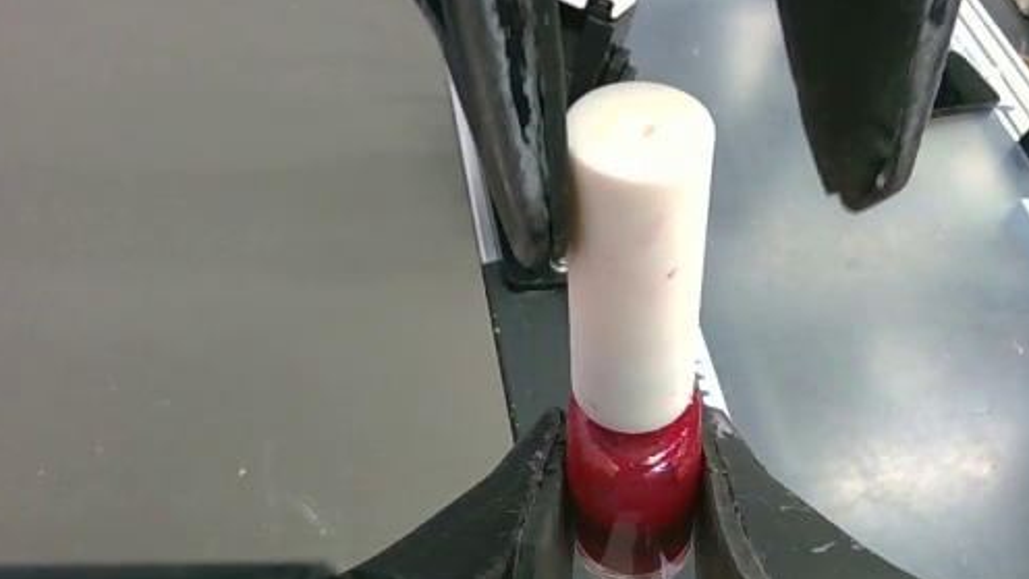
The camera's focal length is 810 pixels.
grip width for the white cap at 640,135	1.4 cm
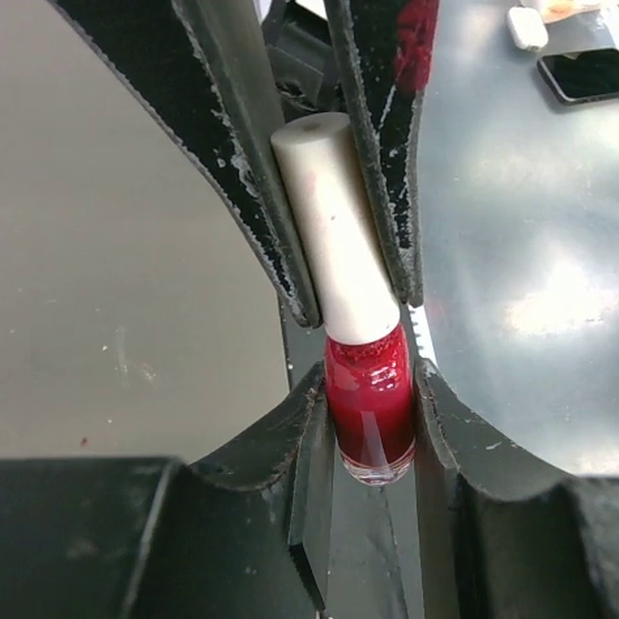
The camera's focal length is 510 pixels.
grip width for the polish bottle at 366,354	1.4 cm
